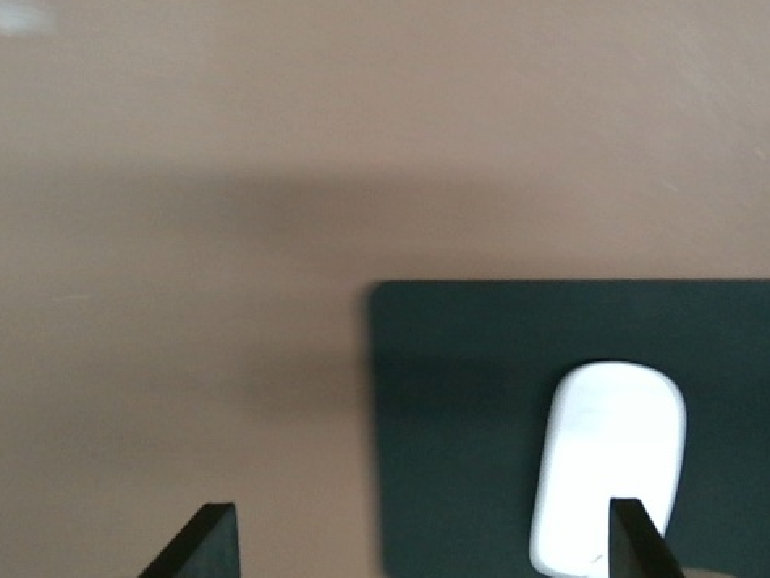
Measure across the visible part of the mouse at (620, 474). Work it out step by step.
Real span ≈ 6.5 cm
Endpoints: (542, 462), (676, 484)
Span in pixels = √((676 − 542)² + (484 − 462)²) = 136 px
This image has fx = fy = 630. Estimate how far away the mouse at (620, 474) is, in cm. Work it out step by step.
Depth = focal length × real span / span in pixels = 630 × 6.5 / 136 = 30.1 cm
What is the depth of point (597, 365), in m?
0.29
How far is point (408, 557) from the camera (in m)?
0.33
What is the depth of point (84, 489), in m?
0.33
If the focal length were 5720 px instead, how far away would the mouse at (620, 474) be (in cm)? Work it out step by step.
Depth = focal length × real span / span in pixels = 5720 × 6.5 / 136 = 273.4 cm
